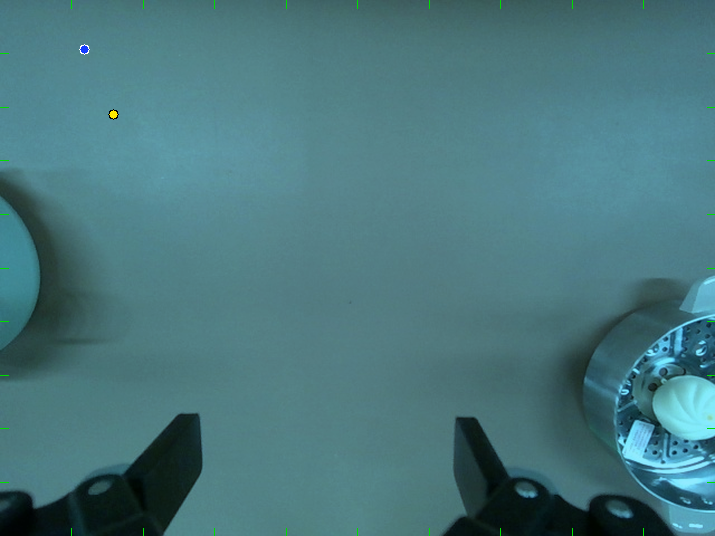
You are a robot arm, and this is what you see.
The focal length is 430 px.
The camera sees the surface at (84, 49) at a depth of 51.9 centimetres.
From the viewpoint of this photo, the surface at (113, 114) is 52.8 centimetres away.
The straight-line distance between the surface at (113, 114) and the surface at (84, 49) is 8.2 centimetres.
